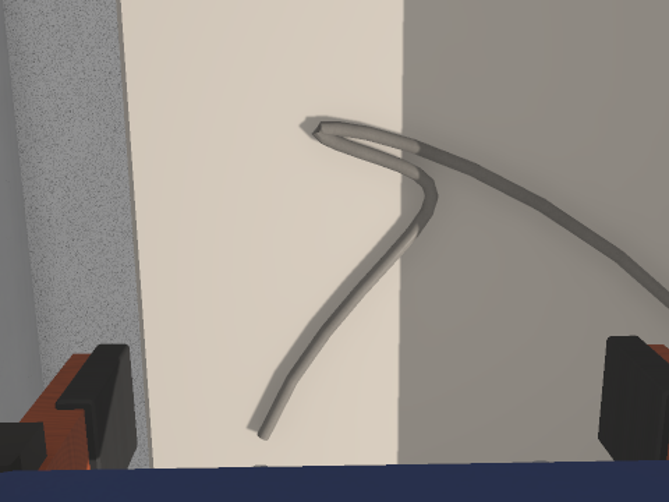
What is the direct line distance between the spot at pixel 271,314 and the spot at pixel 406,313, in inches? 1.9 inches
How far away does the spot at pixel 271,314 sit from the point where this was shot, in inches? 10.8 inches
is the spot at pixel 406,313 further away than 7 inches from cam yes
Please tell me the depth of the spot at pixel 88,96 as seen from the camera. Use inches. 41.7 inches
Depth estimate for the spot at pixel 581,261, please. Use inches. 10.9 inches
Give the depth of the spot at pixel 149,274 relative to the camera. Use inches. 10.5 inches
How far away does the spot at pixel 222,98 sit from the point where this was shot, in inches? 10.0 inches
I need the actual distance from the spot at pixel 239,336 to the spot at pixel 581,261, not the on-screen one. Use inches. 5.0 inches
